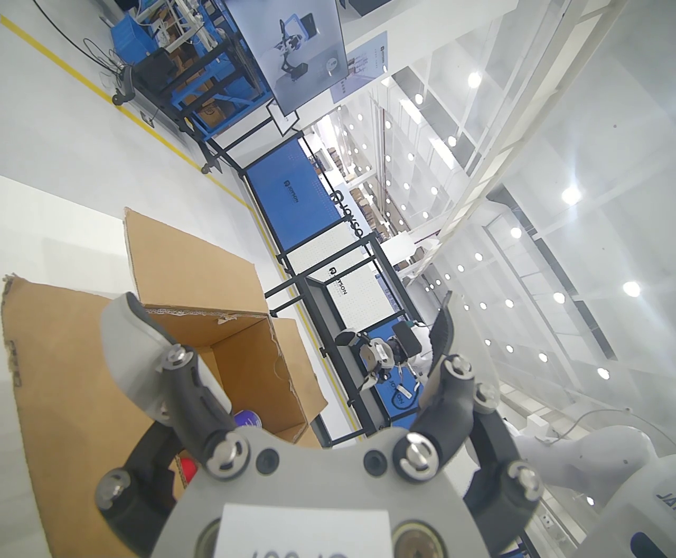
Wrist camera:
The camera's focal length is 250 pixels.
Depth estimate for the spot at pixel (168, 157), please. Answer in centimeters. 205.5
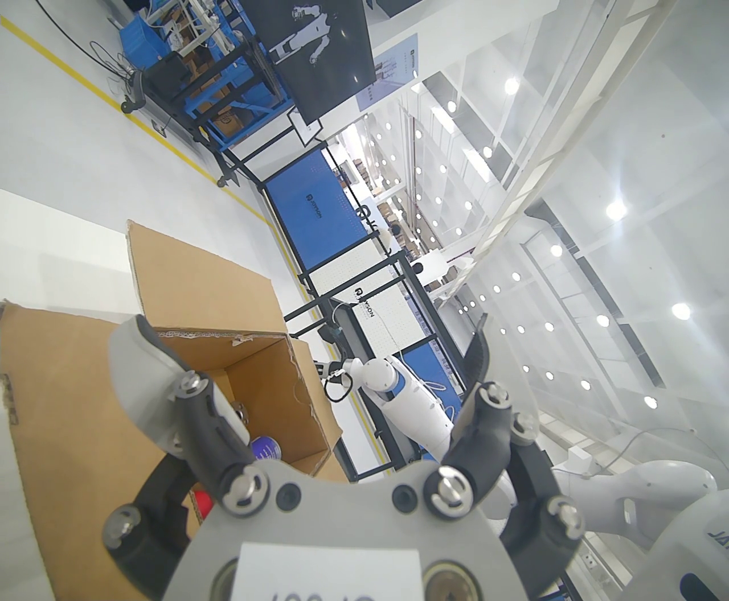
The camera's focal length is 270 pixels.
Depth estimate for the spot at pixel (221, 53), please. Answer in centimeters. 221.9
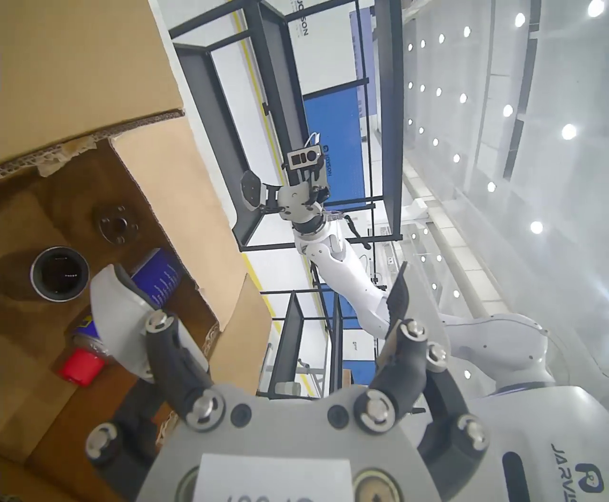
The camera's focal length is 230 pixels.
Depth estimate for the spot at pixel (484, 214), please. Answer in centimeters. 481.8
